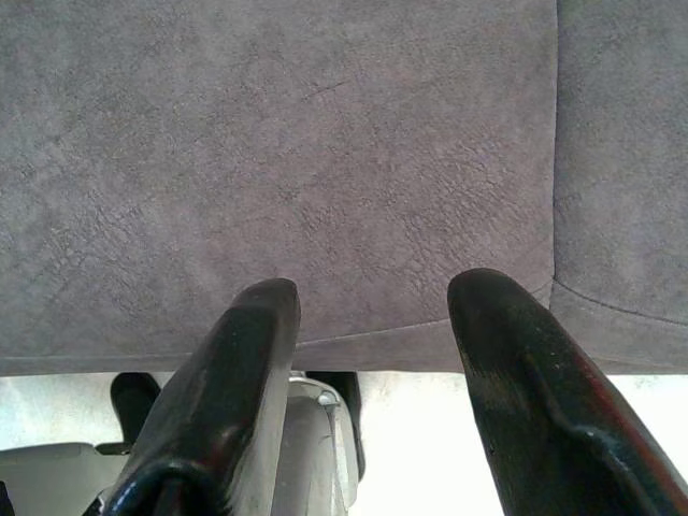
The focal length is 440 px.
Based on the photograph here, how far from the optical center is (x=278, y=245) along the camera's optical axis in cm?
21.4

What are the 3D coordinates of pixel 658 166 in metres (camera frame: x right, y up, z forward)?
(0.154, 0.039, 0.207)

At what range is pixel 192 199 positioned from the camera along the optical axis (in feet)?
0.677

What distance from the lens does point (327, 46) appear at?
0.647 ft

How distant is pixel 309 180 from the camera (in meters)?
0.205

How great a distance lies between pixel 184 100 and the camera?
19.9 cm

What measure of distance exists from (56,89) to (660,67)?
0.284 meters

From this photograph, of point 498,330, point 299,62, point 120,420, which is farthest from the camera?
point 120,420

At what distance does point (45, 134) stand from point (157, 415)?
198 millimetres

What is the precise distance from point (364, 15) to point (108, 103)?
0.411 feet

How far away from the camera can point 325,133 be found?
0.201 m

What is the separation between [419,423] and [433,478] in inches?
3.33

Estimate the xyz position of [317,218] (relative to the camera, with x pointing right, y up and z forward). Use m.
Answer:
(-0.012, 0.014, 0.210)

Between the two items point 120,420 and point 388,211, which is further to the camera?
point 120,420

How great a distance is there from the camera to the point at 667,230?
0.698 ft

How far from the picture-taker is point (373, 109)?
0.201m

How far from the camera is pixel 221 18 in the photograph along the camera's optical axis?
0.644ft

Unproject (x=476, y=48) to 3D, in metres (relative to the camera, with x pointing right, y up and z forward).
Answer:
(0.064, 0.093, 0.203)

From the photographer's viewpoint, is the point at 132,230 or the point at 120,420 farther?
the point at 120,420

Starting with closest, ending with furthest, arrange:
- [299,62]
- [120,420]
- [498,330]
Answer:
[498,330], [299,62], [120,420]

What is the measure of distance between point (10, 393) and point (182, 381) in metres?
0.788

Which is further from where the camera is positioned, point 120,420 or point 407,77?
point 120,420

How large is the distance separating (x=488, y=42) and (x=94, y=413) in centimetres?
71.1
